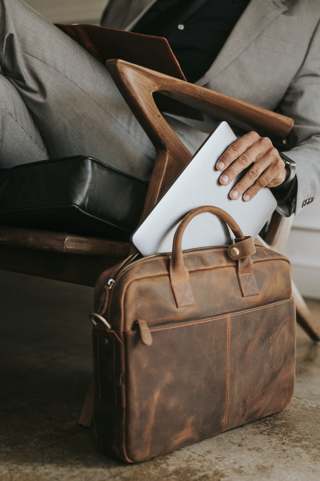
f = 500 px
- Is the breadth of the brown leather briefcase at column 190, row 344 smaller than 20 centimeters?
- nope
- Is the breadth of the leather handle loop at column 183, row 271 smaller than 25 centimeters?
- yep
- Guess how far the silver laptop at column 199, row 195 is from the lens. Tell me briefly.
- Approximately 87.7 centimeters.
